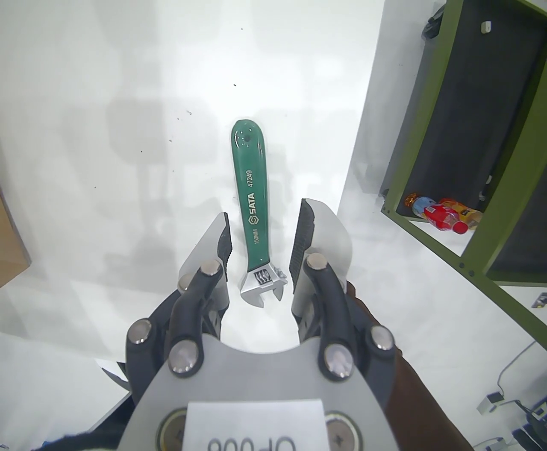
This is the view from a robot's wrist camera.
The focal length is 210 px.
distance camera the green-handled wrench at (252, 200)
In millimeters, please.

Roughly 144 mm.

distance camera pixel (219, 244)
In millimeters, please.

Roughly 103 mm.

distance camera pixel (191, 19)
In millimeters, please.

Roughly 107 mm.

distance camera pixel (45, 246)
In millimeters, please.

Roughly 176 mm.

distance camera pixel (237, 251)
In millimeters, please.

Roughly 171 mm.

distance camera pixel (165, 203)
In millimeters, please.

Roughly 155 mm.

